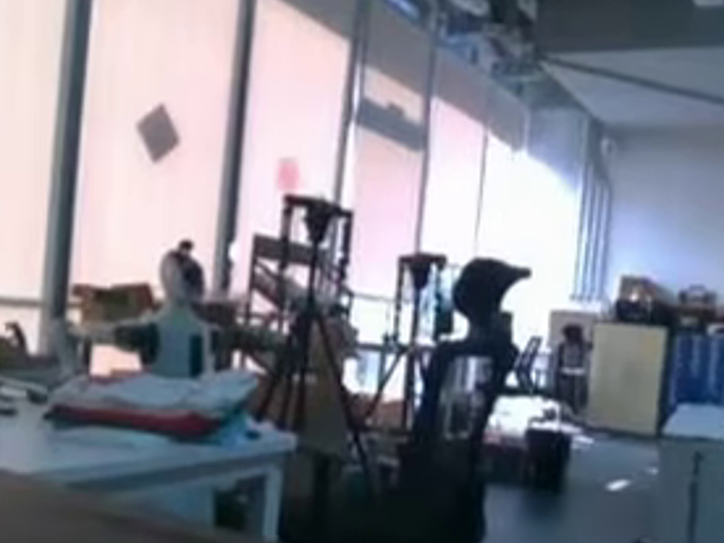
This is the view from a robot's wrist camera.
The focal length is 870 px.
Question: What's the range from the camera to the spot at pixel (549,305), in m?
Answer: Approx. 7.31 m.

Question: How far from the spot at pixel (478,17) is the spot at pixel (153,342), in m?
Answer: Approx. 5.14 m.

Question: Depth reading at the spot at pixel (478,17), in m?
Answer: Approx. 7.46 m.

Question: The spot at pixel (289,114) further away than the spot at pixel (1,1)?
Answer: Yes.

Question: Which one's further back, the spot at pixel (607,363) or the spot at pixel (153,342)?
Answer: The spot at pixel (607,363).

Question: i need the depth for the spot at pixel (106,337)
(Unit: m)
Answer: Approx. 3.30 m.

Question: Give me the direct distance from the spot at pixel (289,114) to the spot at pixel (549,305). (Unit: m)
Answer: Approx. 2.75 m.

